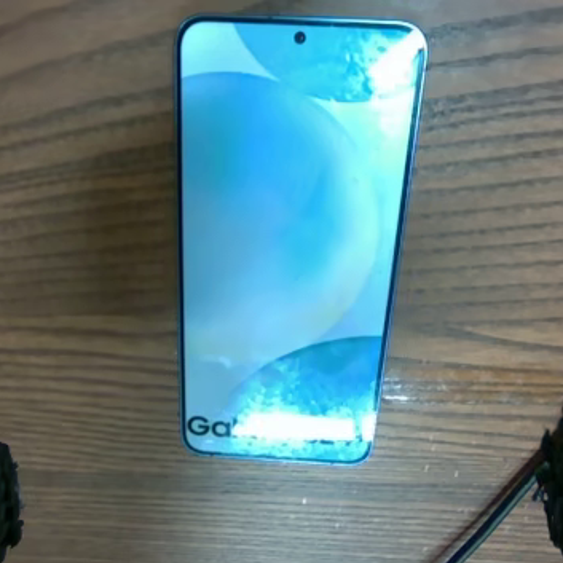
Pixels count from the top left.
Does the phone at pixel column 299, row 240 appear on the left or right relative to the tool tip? For alignment with the phone at pixel column 299, row 240, the direction of travel is right.
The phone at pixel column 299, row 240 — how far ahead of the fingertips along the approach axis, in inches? Counting only the direction the gripper points, the phone at pixel column 299, row 240 is ahead of the jaw tips by 3.7 in.
